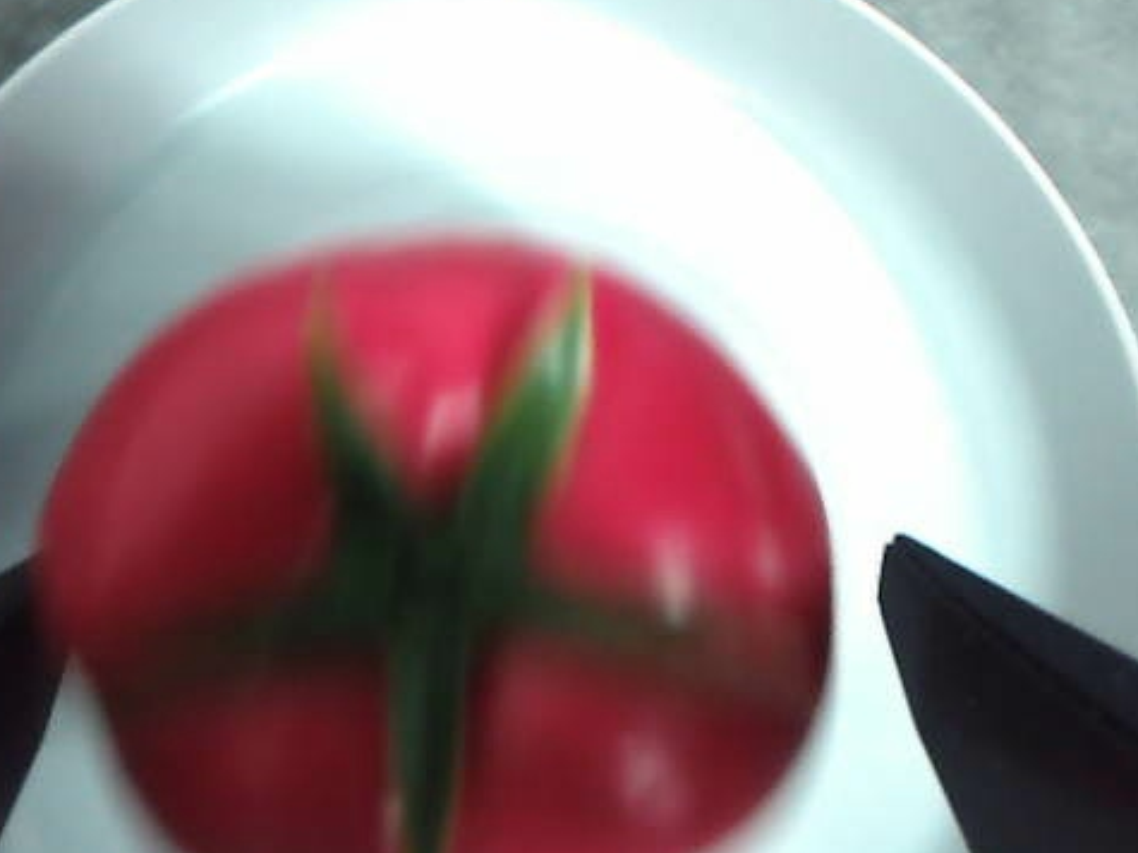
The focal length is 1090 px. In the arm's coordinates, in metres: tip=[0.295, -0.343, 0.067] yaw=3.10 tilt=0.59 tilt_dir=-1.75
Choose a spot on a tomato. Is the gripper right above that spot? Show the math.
Tomato: pixel (444, 576)
Spot straight below the gripper: (491, 571)
Error right in the image ≈ -0.007 m
Error up in the image ≈ 0.001 m
Image right, in the arm's axes = (cos(yaw), sin(yaw)) = (cos(3.10), sin(3.10)) = (-0.999, 0.042)
Image up, in the arm's axes = (-sin(yaw), cos(yaw)) = (-0.042, -0.999)
Move = error right × image right + error up × image up = -0.007 × (-0.999, 0.042) + 0.001 × (-0.042, -0.999) = (0.007, -0.001) m
Goal = tip + move = (0.295, -0.343) + (0.007, -0.001) = (0.302, -0.344) m
Length of the move = √(0.007² + (-0.001)²) = 0.007 m
Lined up (within 0.02 m)? 0.007 < 0.02, so yes
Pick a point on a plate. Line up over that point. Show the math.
Plate: pixel (705, 46)
Spot straight below the gripper: (491, 571)
Error right in the image ≈ 0.037 m
Error up in the image ≈ 0.079 m
Image right, in the arm's axes = (cos(yaw), sin(yaw)) = (cos(3.10), sin(3.10)) = (-0.999, 0.042)
Image up, in the arm's axes = (-sin(yaw), cos(yaw)) = (-0.042, -0.999)
Move = error right × image right + error up × image up = 0.037 × (-0.999, 0.042) + 0.079 × (-0.042, -0.999) = (-0.040, -0.077) m
Goal = tip + move = (0.295, -0.343) + (-0.040, -0.077) = (0.255, -0.420) m
Length of the move = √((-0.040)² + (-0.077)²) = 0.087 m
Lined up before the move (within 0.02 m)? 0.087 ≥ 0.02, so no
